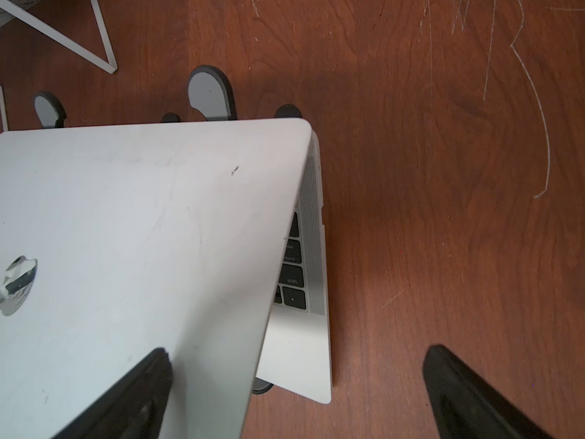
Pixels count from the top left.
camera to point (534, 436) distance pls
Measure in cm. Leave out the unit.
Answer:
6.1
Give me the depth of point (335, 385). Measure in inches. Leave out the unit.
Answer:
9.4
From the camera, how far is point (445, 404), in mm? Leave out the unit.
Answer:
86
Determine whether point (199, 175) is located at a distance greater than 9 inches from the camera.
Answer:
no
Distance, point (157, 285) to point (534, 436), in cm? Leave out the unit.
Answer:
13.8
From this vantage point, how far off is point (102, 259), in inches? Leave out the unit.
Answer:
5.7
